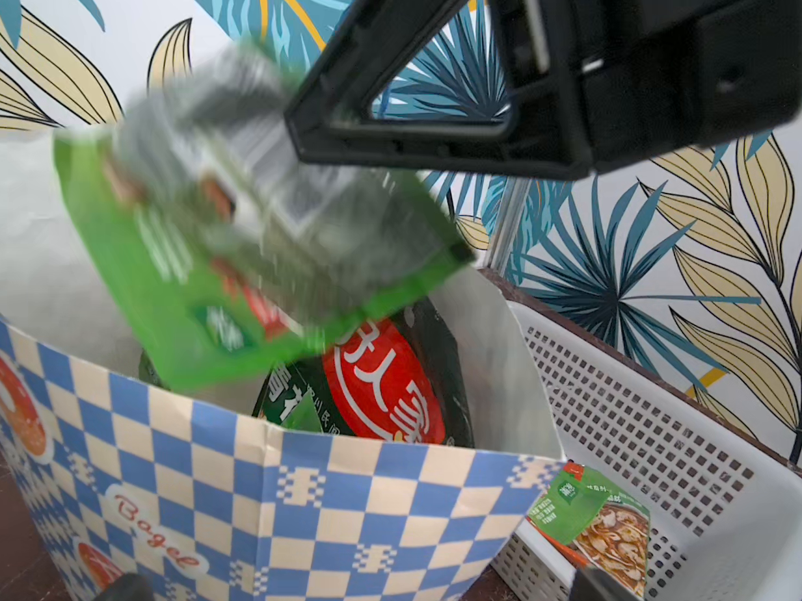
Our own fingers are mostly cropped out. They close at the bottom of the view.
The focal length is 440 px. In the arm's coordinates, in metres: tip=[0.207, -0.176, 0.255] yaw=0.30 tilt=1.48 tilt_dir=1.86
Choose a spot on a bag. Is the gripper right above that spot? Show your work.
Bag: pixel (278, 525)
Going straight down, the gripper lands: below the picture
Gap right in the picture ≈ -0.020 m
Gap up in the picture ≈ 0.021 m
Picture right, in the arm's axes = (cos(yaw), sin(yaw)) = (cos(0.30), sin(0.30)) = (0.955, 0.296)
Picture up, in the arm's axes = (-sin(yaw), cos(yaw)) = (-0.296, 0.955)
Move = gap right × picture right + gap up × picture up = -0.020 × (0.955, 0.296) + 0.021 × (-0.296, 0.955) = (-0.025, 0.014) m
Goal = tip + move = (0.207, -0.176) + (-0.025, 0.014) = (0.182, -0.162) m
Length of the move = √((-0.025)² + 0.014²) = 0.029 m
Lined up (within 0.02 m)? 0.029 ≥ 0.02, so no
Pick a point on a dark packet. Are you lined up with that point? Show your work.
Dark packet: pixel (386, 391)
Going straight down, the gripper lands: below the picture
Gap right in the picture ≈ 0.020 m
Gap up in the picture ≈ 0.114 m
Picture right, in the arm's axes = (cos(yaw), sin(yaw)) = (cos(0.30), sin(0.30)) = (0.955, 0.296)
Picture up, in the arm's axes = (-sin(yaw), cos(yaw)) = (-0.296, 0.955)
Move = gap right × picture right + gap up × picture up = 0.020 × (0.955, 0.296) + 0.114 × (-0.296, 0.955) = (-0.015, 0.115) m
Goal = tip + move = (0.207, -0.176) + (-0.015, 0.115) = (0.192, -0.061) m
Length of the move = √((-0.015)² + 0.115²) = 0.116 m
Lined up (within 0.02 m)? 0.116 ≥ 0.02, so no
